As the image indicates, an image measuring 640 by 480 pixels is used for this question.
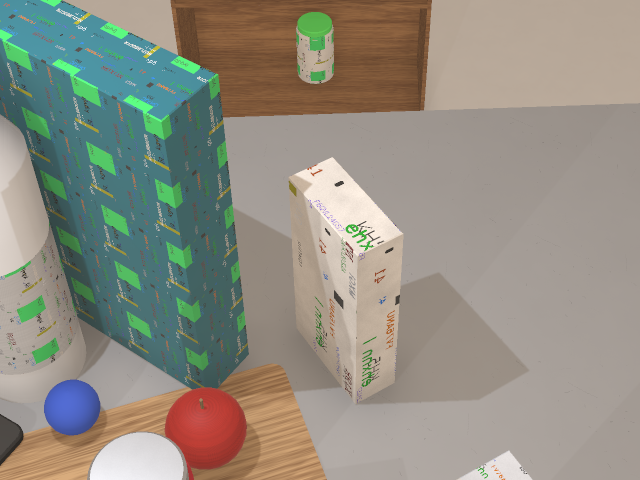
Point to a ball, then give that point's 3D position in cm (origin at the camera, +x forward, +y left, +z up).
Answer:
[72,407], at (83.6, 18.8, -12.7)

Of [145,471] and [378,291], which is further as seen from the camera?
[378,291]

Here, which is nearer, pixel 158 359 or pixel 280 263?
pixel 158 359

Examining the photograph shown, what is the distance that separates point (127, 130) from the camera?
69.2 centimetres

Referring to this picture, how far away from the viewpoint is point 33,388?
87.4 cm

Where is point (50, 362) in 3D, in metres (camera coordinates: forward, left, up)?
(0.862, 0.211, -0.096)

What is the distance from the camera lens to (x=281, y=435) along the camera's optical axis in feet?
2.828

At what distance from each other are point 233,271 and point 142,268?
6.8 centimetres

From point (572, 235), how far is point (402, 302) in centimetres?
17.4

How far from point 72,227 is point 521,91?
6.117 ft

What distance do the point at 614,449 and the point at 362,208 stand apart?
280mm

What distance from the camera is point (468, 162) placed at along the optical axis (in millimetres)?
1061

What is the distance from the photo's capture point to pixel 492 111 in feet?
3.640

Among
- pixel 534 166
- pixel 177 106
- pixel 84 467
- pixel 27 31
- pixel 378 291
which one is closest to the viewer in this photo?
pixel 177 106

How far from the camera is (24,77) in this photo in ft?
2.394

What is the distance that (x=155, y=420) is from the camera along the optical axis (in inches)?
34.37

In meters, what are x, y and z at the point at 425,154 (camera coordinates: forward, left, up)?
(1.070, -0.102, 0.083)

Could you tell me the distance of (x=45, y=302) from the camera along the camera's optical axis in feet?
2.689
